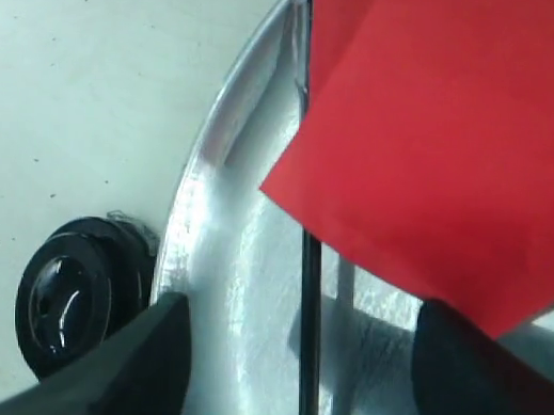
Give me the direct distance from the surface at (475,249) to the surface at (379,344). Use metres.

0.039 metres

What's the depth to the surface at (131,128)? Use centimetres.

21.8 centimetres

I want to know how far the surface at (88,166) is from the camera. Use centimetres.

22.8 centimetres

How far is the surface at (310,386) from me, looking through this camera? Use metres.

0.145 metres

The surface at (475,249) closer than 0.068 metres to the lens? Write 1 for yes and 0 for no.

0

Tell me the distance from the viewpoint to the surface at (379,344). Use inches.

5.6 inches

